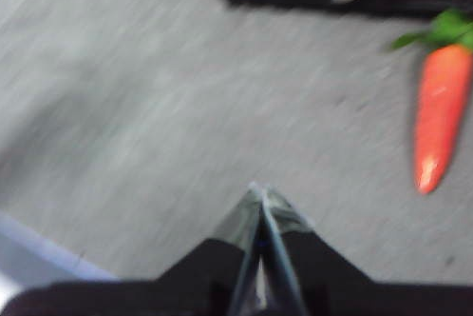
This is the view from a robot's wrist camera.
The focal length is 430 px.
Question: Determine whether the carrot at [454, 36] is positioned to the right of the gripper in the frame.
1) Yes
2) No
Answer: 1

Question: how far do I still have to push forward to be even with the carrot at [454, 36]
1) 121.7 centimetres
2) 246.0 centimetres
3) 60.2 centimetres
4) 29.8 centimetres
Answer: 4

